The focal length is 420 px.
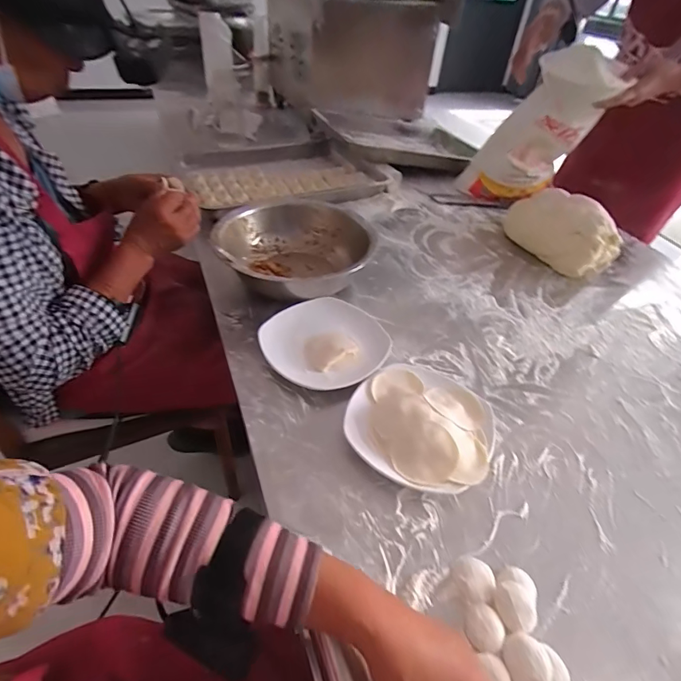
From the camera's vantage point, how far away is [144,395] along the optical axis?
0.690 meters

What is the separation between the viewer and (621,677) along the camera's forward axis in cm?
36.2

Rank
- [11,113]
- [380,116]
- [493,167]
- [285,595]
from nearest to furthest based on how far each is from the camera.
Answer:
[285,595]
[11,113]
[493,167]
[380,116]

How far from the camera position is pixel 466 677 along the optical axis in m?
0.288

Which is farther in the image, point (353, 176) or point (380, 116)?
point (380, 116)

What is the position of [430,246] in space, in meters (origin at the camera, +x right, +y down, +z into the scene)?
(0.191, -0.200, 0.884)

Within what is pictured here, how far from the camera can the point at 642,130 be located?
99.6 cm

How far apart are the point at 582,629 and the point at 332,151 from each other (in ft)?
3.714

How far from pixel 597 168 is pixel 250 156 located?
925 millimetres

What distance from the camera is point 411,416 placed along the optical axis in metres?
0.503

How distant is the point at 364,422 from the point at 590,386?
0.359 meters

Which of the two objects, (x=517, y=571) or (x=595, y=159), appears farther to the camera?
(x=595, y=159)

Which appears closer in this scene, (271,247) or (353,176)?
(271,247)

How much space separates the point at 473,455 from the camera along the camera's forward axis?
1.609ft

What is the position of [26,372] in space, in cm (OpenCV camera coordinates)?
(-38.5, 3.9, 50.8)

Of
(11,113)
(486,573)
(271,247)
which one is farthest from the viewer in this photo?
(271,247)

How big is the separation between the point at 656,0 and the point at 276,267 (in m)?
0.969

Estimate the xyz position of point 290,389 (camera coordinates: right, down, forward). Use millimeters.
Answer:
(-68, 67, 569)

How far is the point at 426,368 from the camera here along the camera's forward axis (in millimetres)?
619

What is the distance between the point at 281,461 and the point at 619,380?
525 millimetres

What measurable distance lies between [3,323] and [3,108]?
294 millimetres

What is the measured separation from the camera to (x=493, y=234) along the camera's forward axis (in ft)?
3.088

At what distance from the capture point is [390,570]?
41.6 cm
